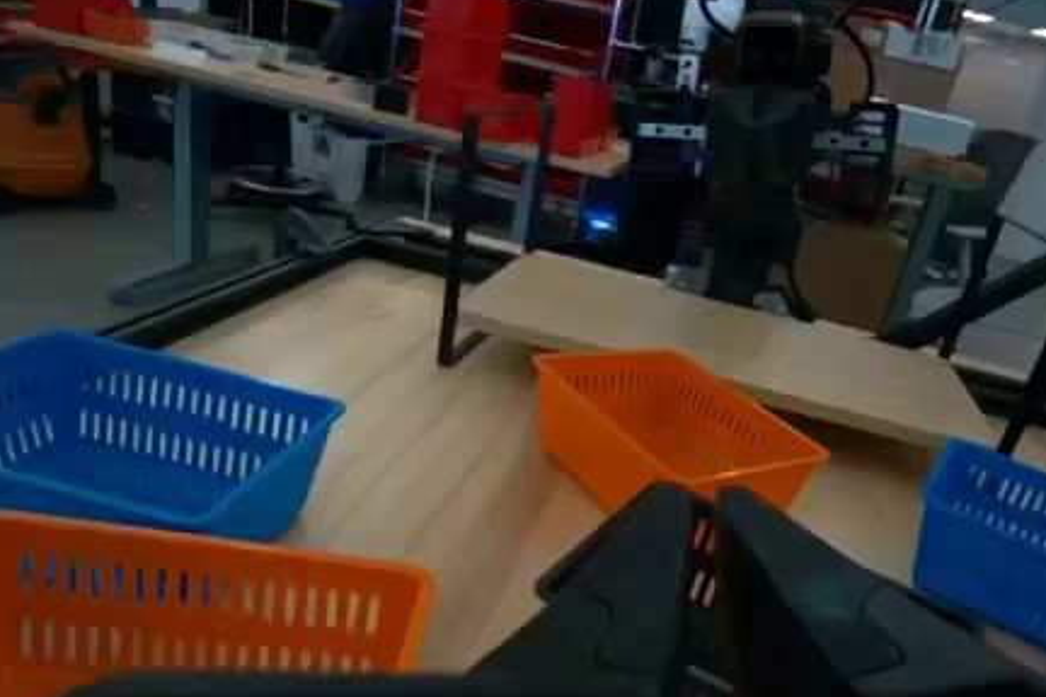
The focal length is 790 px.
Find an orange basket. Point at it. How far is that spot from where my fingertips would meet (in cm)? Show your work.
Where the fingertips would meet: at (714, 528), depth ≈ 11.0 cm
Orange basket: at (650, 422), depth ≈ 54.3 cm
Forward = object depth - fingertip depth = 54.3 - 11.0 = 43.3 cm
Right of the fingertips ≈ -0.5 cm
Down from the fingertips ≈ 0.2 cm
Straight-line distance = sqrt(forward^2 + right^2 + down^2) = sqrt(43.3^2 + (-0.5)^2 + 0.2^2) = 43.3 cm
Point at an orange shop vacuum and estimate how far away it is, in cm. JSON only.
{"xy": [25, 156], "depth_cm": 307.0}
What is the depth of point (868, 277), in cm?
257.5
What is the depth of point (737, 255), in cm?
72.9
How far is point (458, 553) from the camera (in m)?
0.382
